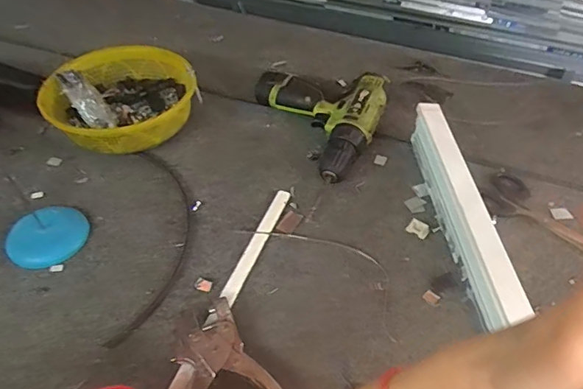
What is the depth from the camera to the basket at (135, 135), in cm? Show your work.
Edge pixels: (37, 93), (198, 93)
Physical size across the line of sight ≈ 21.7 cm
Size in the image = 198 − 37 = 161 px
Focal length ≈ 480 px
Depth = focal length × physical size ÷ size in the image = 480 × 21.7 ÷ 161 = 64.7 cm
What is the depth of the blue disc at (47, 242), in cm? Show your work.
Edge pixels: (4, 251), (90, 223)
Physical size across the line of sight ≈ 10.3 cm
Size in the image = √((90 − 4)² + (251 − 223)²) = 90 px
Depth = focal length × physical size ÷ size in the image = 480 × 10.3 ÷ 90 = 54.9 cm
